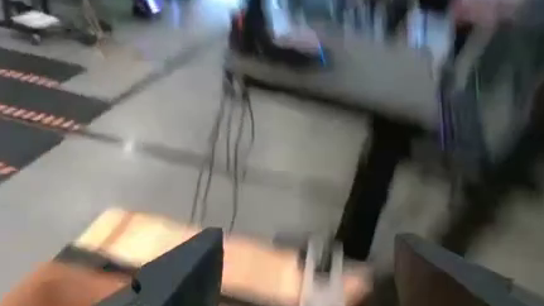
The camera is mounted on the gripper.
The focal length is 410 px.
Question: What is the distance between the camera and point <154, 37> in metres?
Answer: ~3.96 m

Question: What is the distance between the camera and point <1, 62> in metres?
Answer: ~2.91 m

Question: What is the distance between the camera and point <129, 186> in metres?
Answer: ~1.98 m

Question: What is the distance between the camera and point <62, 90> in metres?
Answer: ~2.72 m

